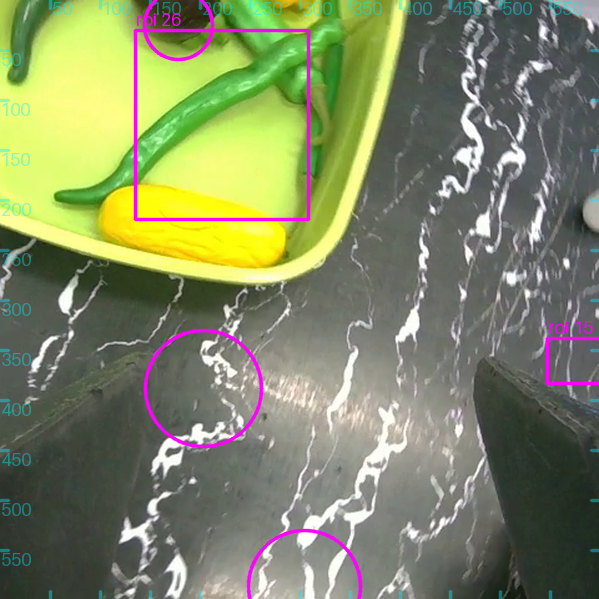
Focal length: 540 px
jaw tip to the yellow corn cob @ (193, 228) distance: 213 mm.
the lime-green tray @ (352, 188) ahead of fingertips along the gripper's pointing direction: 186 mm.
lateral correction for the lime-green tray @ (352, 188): Right.
